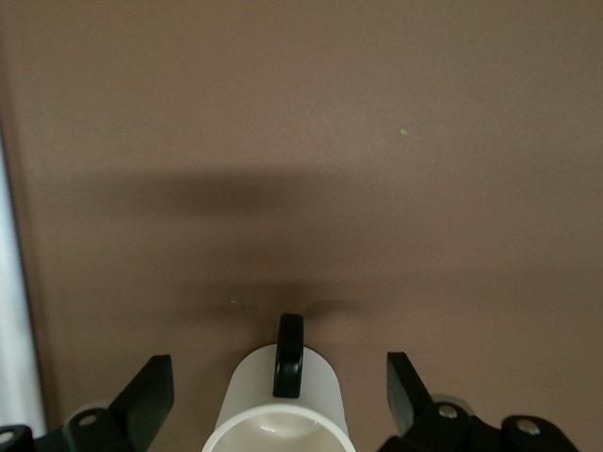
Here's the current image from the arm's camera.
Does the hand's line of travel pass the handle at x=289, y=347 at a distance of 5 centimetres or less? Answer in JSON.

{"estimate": true}

